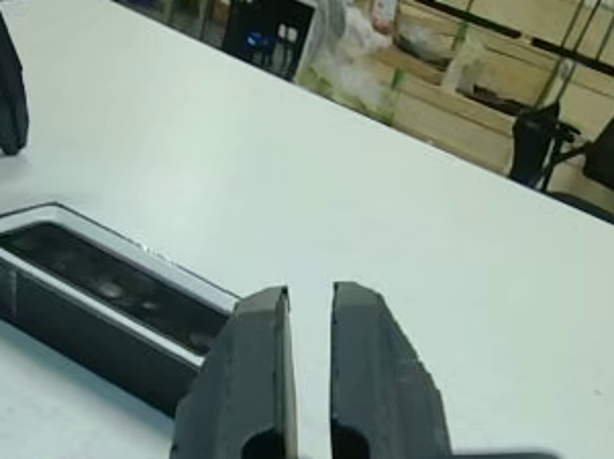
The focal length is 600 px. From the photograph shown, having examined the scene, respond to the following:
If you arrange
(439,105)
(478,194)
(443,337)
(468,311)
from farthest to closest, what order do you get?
(439,105)
(478,194)
(468,311)
(443,337)

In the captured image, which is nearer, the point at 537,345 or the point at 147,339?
the point at 147,339

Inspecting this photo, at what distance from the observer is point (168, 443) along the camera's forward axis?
0.555 feet

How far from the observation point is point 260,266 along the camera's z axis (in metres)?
0.297

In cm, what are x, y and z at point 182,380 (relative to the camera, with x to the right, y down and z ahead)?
(-3.7, 4.4, 17.4)

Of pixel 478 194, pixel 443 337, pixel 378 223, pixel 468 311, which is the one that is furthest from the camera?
pixel 478 194

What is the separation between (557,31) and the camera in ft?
10.407

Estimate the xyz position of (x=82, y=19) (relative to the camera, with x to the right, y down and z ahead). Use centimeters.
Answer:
(-24.2, -22.4, 70.0)

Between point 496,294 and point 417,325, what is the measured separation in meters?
0.097

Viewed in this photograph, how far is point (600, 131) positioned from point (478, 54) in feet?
2.517

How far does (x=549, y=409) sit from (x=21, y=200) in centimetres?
25.5

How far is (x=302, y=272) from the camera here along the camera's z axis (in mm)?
307

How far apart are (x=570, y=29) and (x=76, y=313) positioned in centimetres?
340.9

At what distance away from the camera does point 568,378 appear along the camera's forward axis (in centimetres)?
29.3

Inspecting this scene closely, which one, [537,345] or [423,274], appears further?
[423,274]

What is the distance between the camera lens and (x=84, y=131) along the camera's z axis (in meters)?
0.389

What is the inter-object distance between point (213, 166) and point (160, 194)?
75 millimetres

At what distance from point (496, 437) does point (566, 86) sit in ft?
10.451

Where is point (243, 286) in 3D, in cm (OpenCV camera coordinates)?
(-2.9, 2.6, 27.4)

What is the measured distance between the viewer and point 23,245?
203 millimetres

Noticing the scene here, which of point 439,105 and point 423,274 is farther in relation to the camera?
point 439,105

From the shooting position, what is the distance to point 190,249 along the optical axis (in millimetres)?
290

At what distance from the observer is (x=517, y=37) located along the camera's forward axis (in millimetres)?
3265
